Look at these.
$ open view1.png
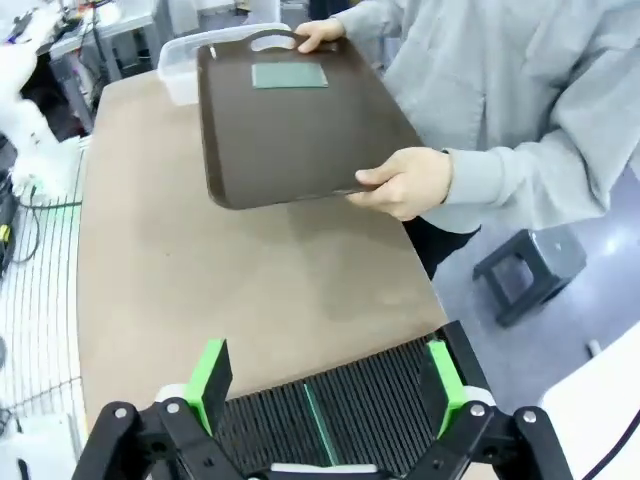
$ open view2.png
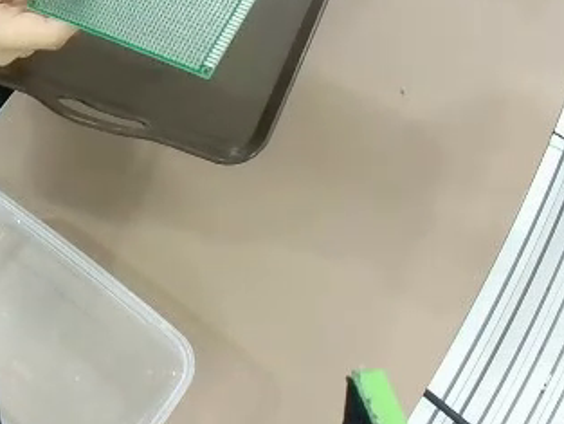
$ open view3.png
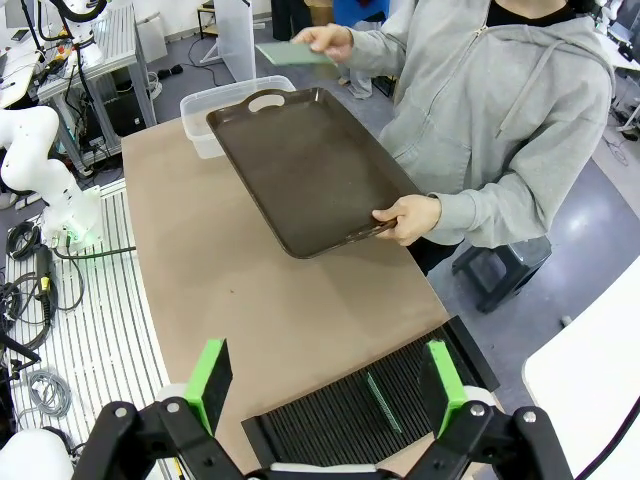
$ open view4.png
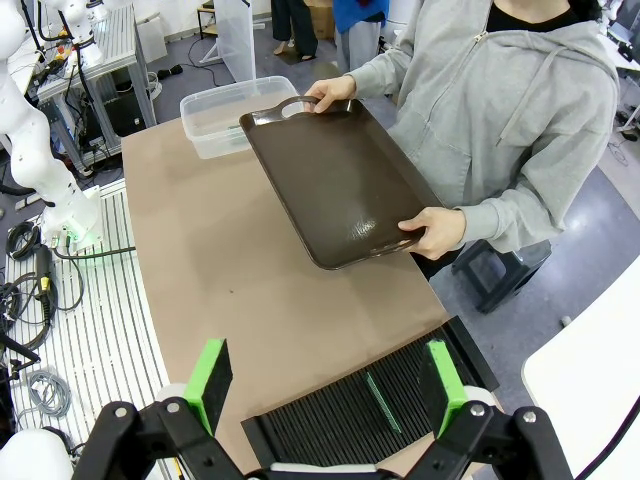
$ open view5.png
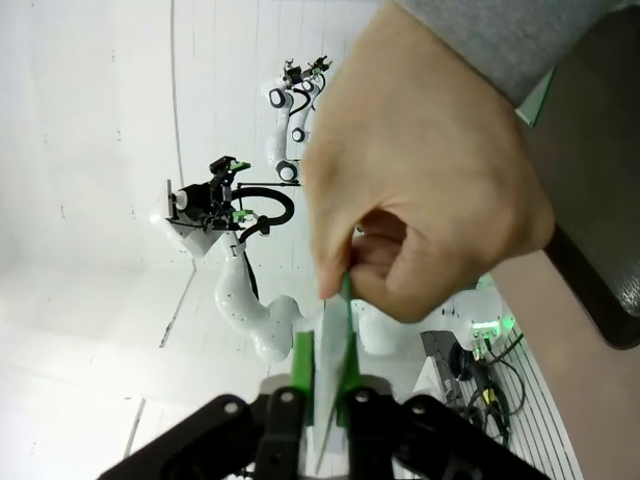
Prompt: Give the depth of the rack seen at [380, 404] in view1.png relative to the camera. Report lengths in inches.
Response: 18.0 in.

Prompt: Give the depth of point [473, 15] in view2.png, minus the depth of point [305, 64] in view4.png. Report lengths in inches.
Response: -70.6 in.

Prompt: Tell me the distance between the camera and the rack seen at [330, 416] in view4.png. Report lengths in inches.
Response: 24.2 in.

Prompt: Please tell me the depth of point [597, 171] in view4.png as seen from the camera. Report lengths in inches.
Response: 93.2 in.

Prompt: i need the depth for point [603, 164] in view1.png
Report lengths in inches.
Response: 13.3 in.

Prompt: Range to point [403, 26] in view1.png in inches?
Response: 21.8 in.

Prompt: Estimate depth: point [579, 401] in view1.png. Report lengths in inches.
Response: 18.4 in.

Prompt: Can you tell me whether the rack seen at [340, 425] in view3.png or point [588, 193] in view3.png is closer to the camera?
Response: The rack seen at [340, 425] in view3.png.

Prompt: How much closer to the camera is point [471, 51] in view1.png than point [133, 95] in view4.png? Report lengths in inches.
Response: 62.9 in.

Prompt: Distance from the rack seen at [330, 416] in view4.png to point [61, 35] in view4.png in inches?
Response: 98.4 in.

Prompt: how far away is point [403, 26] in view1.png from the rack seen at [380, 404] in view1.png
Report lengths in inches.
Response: 24.9 in.

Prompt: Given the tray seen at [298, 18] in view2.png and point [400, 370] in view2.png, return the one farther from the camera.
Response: Point [400, 370] in view2.png.

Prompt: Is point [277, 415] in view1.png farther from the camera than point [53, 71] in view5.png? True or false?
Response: False.

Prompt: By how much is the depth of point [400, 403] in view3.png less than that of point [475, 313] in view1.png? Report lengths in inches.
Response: 32.8 in.

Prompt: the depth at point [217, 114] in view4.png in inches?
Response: 39.7 in.

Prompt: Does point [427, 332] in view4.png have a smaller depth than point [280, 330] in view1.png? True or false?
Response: False.

